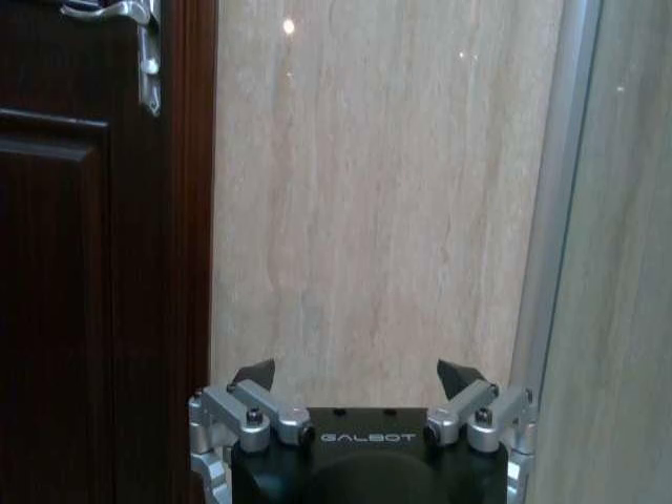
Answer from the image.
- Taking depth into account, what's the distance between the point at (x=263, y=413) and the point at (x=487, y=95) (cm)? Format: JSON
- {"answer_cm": 53.1}
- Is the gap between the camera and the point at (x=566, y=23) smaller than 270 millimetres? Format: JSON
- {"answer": false}
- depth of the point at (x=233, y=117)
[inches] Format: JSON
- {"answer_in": 19.0}
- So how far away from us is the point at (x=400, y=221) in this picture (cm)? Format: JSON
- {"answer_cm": 53.6}
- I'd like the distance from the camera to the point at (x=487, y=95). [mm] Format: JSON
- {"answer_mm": 527}
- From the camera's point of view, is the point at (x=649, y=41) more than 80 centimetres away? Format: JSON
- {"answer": false}
